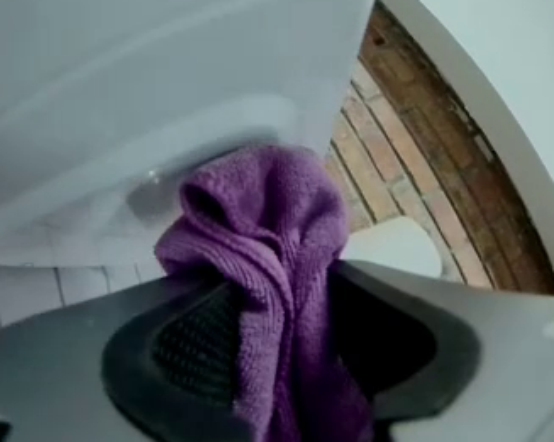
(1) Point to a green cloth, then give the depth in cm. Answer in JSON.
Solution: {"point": null, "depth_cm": null}
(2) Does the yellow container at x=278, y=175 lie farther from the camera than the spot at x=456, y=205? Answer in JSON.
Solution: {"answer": null}
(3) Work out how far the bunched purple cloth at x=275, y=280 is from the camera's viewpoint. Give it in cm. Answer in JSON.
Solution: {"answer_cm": 9.1}
